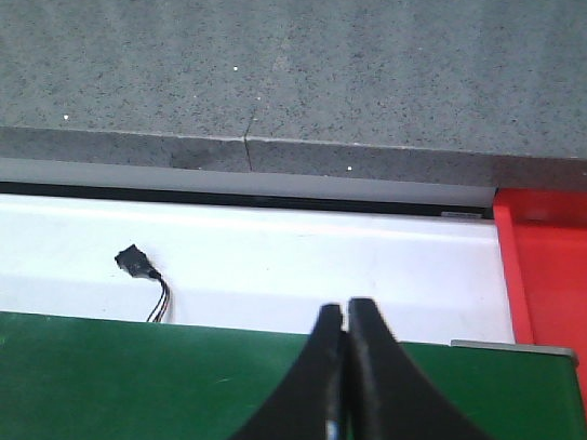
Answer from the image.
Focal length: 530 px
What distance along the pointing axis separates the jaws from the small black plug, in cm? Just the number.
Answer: 32.8
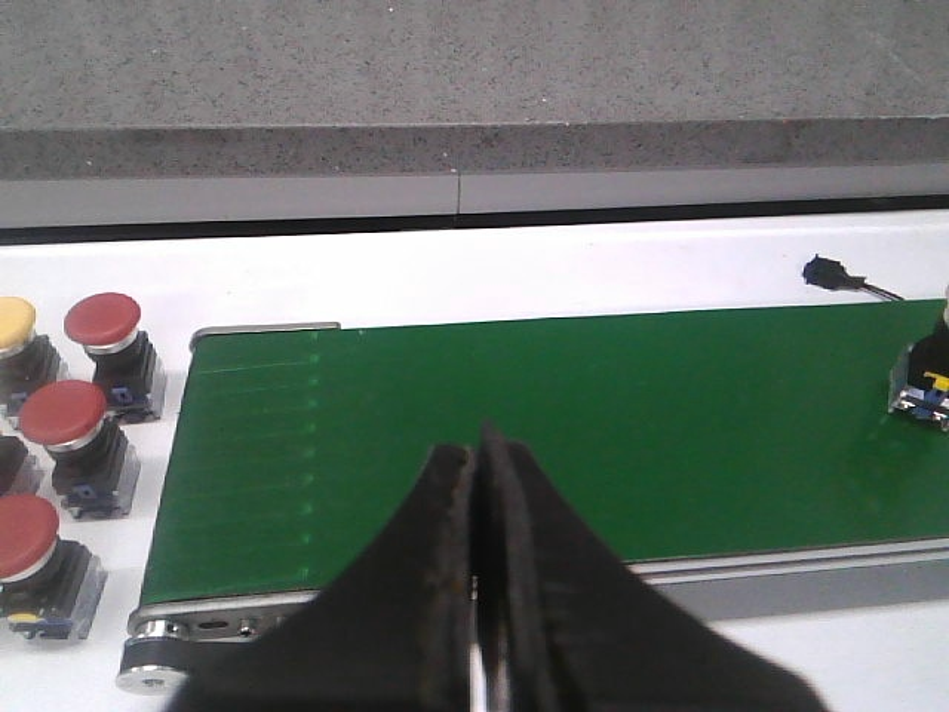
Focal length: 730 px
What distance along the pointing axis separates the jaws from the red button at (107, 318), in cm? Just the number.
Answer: 27.8
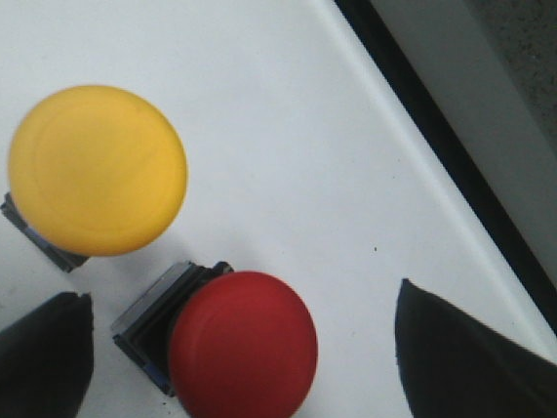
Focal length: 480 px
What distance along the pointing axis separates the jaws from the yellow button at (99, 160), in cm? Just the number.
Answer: 0.6
